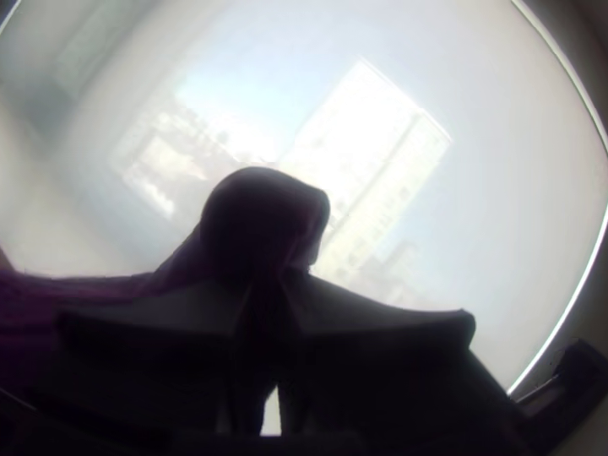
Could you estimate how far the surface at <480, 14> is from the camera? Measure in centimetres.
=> 48.5 centimeters
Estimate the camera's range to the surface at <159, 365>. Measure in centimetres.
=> 3.7 centimeters
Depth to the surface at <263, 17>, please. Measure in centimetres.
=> 45.4 centimeters
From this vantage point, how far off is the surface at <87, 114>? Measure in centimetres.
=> 44.4 centimeters
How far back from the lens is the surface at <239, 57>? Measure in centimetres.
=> 46.4 centimeters
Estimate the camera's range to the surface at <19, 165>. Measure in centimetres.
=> 43.0 centimeters
